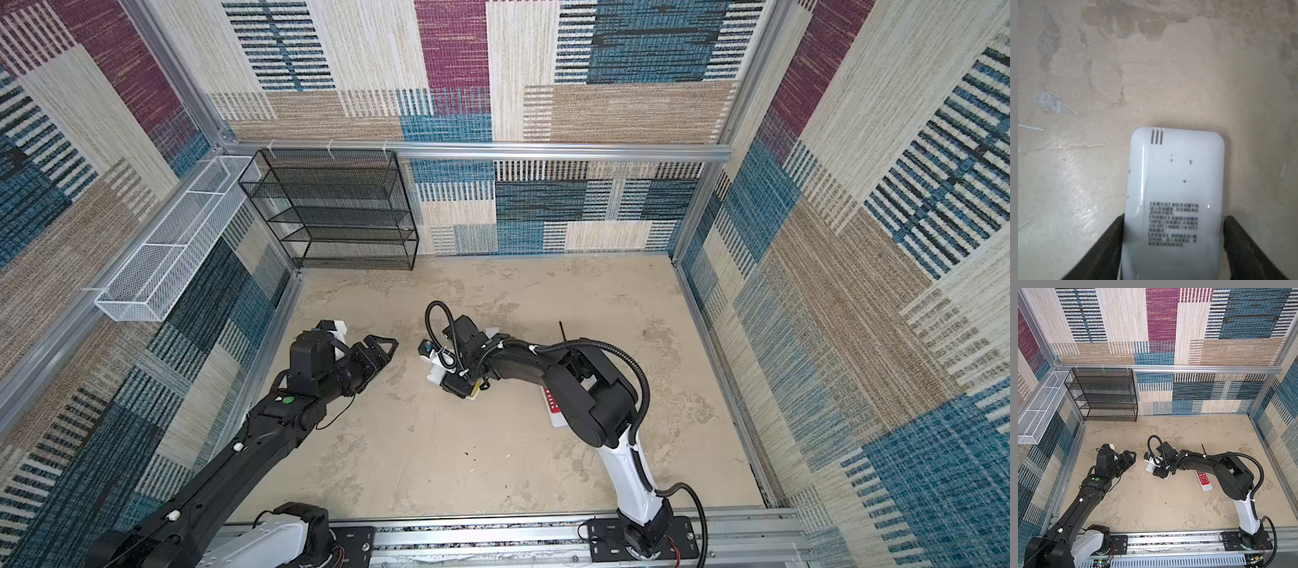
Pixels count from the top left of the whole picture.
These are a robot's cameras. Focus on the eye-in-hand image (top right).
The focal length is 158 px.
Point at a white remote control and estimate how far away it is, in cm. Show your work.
Position in the image: (1175, 181)
Edges: (1125, 202), (1222, 208)
Span in pixels = √((1222 - 1125)² + (208 - 202)²) = 97 px
True span ≈ 5.2 cm
Depth = focal length × true span / span in pixels = 158 × 5.2 / 97 = 8.5 cm
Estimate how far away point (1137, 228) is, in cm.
8.1
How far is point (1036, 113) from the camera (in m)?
0.102
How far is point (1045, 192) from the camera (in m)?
0.099
